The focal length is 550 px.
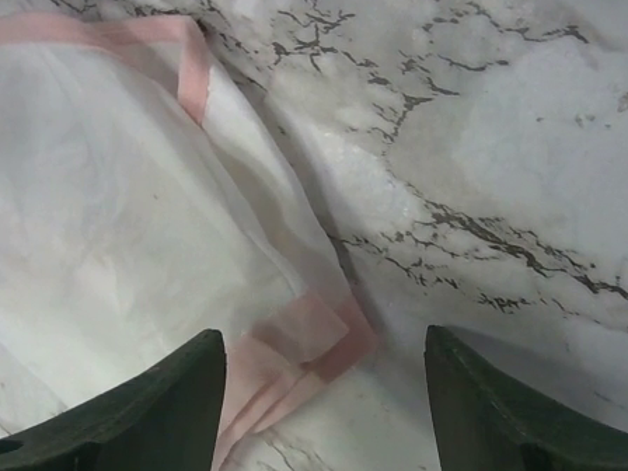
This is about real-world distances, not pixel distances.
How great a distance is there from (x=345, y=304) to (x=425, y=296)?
0.023m

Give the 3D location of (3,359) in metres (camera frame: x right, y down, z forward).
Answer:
(-0.152, 0.061, 0.274)

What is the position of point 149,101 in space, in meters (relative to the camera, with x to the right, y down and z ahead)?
(-0.045, -0.037, 0.156)

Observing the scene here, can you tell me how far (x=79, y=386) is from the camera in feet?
0.798

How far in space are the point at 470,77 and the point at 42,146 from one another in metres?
0.151

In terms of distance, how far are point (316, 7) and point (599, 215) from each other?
0.291 ft

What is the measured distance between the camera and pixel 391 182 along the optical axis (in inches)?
5.78

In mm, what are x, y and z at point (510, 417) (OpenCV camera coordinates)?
(30, 28, 81)

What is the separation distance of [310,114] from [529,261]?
7.1 centimetres

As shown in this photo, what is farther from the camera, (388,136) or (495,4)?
(388,136)

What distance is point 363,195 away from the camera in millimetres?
152

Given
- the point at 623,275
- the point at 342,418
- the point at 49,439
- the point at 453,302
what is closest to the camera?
the point at 49,439

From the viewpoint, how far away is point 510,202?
0.431 ft

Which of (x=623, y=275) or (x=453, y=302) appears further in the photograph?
(x=453, y=302)

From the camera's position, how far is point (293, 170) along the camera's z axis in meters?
0.162

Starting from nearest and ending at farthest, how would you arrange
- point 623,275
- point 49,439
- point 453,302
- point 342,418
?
point 49,439 → point 623,275 → point 453,302 → point 342,418

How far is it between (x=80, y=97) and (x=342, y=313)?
0.335 feet

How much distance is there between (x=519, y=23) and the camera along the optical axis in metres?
0.123

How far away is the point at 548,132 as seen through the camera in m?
0.124

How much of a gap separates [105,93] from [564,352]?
0.142 metres

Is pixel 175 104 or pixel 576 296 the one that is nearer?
pixel 576 296

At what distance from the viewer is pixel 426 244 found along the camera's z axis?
14.5 cm

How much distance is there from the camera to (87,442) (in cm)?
7.6
